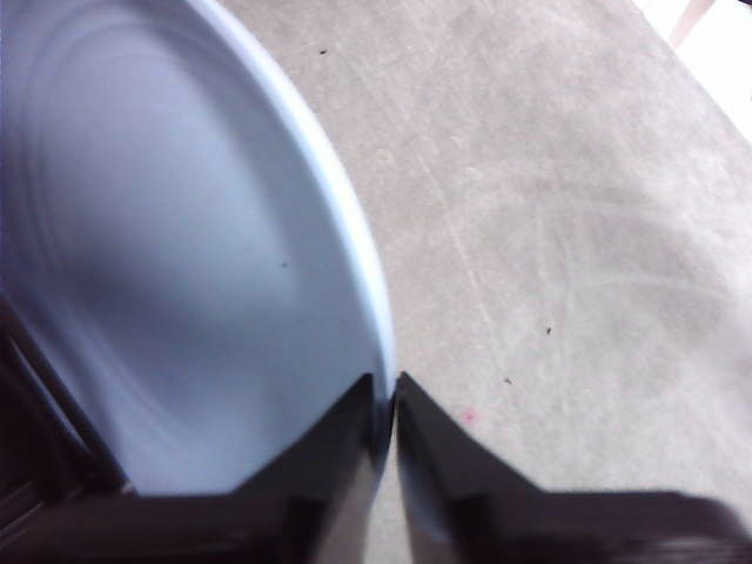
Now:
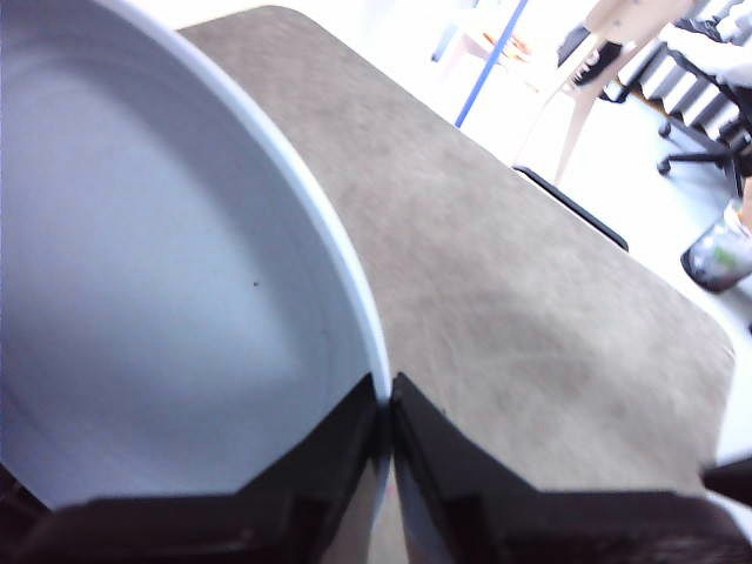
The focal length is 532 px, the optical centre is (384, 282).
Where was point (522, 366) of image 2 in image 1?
[645, 290]
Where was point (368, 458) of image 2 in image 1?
on the gripper
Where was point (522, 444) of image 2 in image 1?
[634, 388]
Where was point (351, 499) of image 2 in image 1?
on the gripper
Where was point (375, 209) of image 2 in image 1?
[493, 49]
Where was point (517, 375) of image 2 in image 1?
[639, 301]
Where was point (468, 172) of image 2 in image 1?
[611, 27]
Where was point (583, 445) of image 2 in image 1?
[702, 402]
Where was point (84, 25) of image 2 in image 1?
out of view
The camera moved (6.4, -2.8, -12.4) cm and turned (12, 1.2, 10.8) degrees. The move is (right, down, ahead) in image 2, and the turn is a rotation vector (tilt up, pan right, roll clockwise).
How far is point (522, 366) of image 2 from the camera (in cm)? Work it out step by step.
In image 1: (645, 290)
Lens distortion: small
With the camera's turn undone = (645, 290) rotated by (-12, -1.2, -10.8) degrees = (643, 353)
Parallax in x = 643 − 522 = 121 px
Pixels from centre = 643 − 384 = 259 px
Depth = (focal length × move right − pixels from centre × move ahead) / parallax = (532 × 6.4 − 259 × (-12.4)) / 121 = (3404.8 − (-3211.6)) / 121 = 6616.4 / 121 = 54.7 cm
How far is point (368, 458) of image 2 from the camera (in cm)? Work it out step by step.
In image 1: it moves with the camera, so can't triangulate
Estimated depth ≈ 10.4 cm
